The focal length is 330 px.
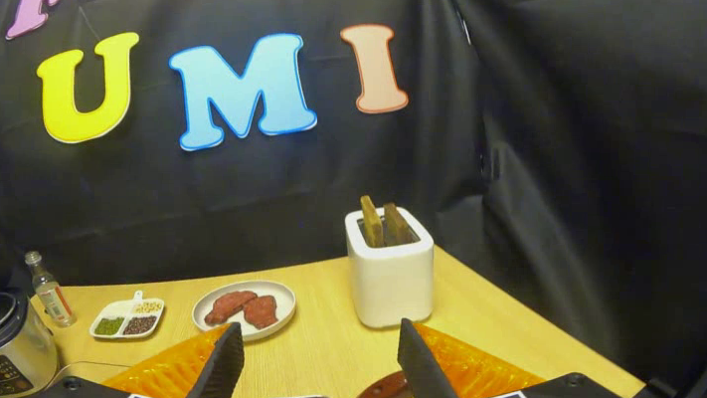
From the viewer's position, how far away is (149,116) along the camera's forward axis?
68.2 centimetres

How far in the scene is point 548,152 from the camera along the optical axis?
74.1 cm

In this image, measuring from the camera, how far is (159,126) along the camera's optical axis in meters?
0.698

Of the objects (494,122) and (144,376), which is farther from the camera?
(494,122)

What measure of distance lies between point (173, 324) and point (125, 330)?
10.5 cm

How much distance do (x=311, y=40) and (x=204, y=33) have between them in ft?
0.988

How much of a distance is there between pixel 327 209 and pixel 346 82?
407 millimetres

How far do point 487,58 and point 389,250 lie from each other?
77.5cm

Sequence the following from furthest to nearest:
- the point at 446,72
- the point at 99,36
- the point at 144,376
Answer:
the point at 446,72 → the point at 99,36 → the point at 144,376

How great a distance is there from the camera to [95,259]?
688 mm

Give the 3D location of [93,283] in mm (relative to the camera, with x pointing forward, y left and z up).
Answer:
(694, 779, -300)

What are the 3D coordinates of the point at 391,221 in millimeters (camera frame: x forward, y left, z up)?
(513, -62, -41)

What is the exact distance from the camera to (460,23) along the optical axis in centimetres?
85.1

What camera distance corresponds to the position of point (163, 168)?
2.369 ft

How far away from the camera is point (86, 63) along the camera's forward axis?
55.9cm

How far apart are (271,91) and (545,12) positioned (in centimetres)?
79.0

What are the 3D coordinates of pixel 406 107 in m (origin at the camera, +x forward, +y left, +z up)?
(0.900, -0.161, 0.304)

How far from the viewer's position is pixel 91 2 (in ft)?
1.619

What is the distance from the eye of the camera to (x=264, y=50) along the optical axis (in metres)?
0.735

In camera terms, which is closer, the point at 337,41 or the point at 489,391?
the point at 489,391

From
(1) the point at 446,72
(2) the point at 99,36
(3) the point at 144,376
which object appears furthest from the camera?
(1) the point at 446,72

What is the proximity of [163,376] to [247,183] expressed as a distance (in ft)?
2.499
